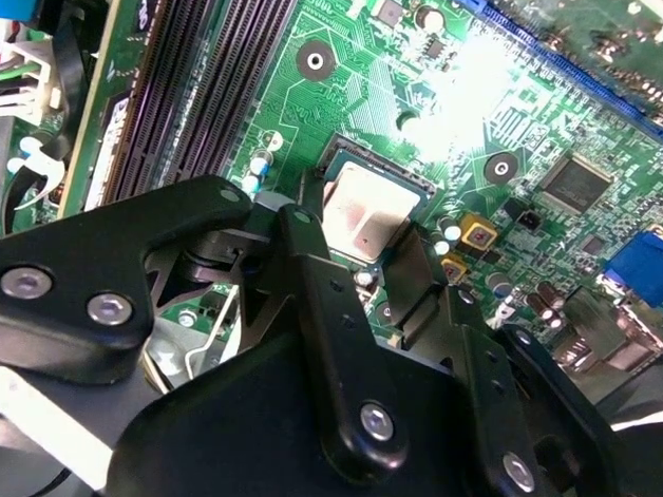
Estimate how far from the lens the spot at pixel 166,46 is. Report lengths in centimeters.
12.2 centimeters.
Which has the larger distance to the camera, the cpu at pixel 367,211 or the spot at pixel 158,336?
The spot at pixel 158,336.
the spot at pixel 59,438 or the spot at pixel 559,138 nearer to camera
The spot at pixel 59,438.
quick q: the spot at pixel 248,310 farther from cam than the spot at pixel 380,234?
No.
